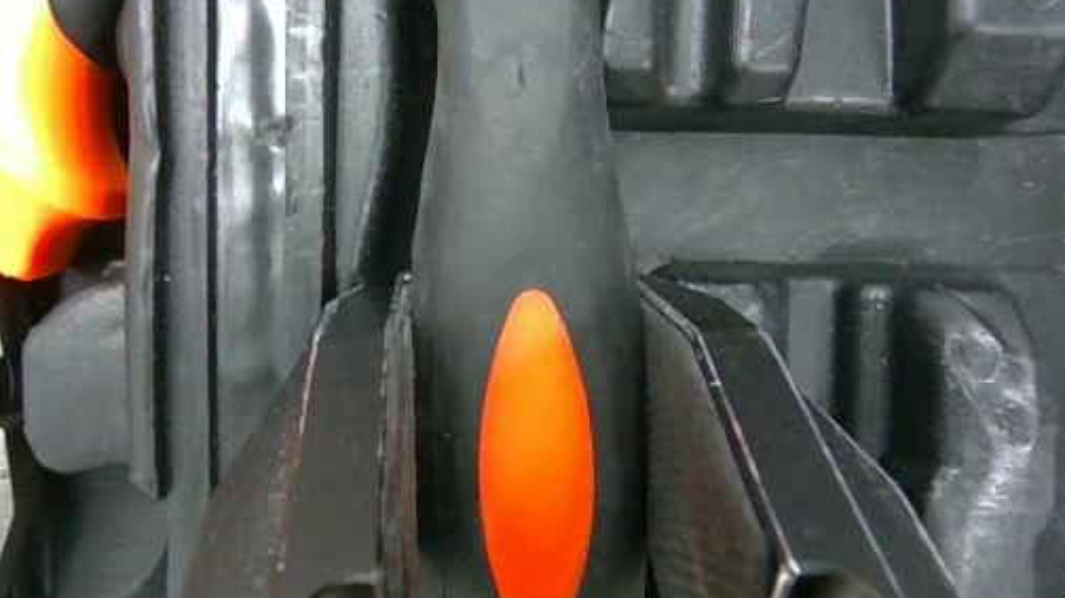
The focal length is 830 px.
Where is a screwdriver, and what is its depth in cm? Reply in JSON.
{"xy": [514, 180], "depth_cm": 8.5}
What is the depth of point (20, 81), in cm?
10.2
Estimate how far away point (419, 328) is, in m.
0.088
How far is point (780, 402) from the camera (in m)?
0.069
